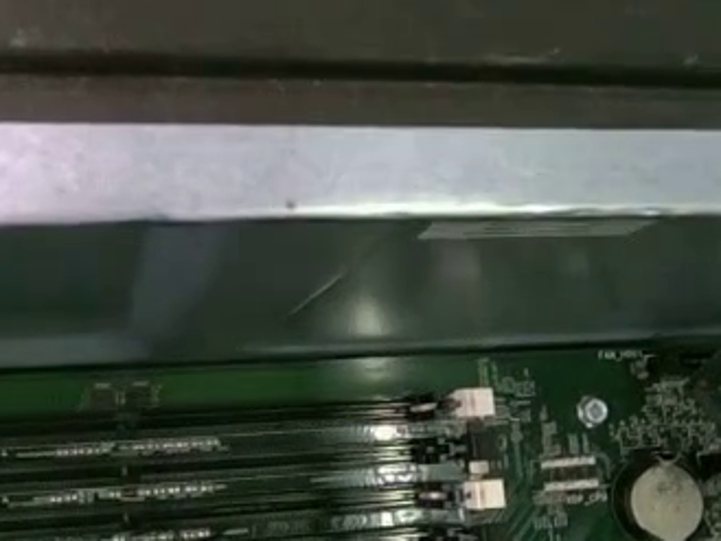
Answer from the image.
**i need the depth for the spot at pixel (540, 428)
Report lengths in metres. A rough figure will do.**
The depth is 0.23 m.

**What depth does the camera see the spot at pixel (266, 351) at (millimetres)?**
Roughly 196 mm.

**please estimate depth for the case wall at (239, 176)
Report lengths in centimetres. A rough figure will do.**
The camera is 6 cm from the case wall at (239, 176).

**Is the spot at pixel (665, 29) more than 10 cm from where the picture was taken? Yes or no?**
no

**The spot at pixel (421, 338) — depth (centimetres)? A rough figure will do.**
Somewhere near 20 cm.

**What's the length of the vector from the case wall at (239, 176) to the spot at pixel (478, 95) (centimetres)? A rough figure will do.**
roughly 2 cm

